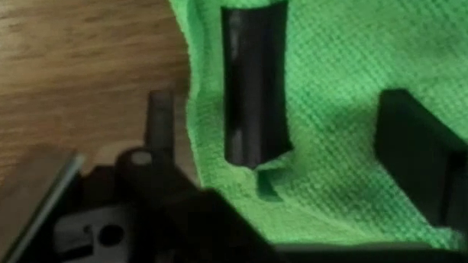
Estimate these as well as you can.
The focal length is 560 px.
The true width of the black strip near [253, 27] is 1.6 centimetres.
From the viewpoint of this photo, the black strip near [253, 27] is 14.8 centimetres away.
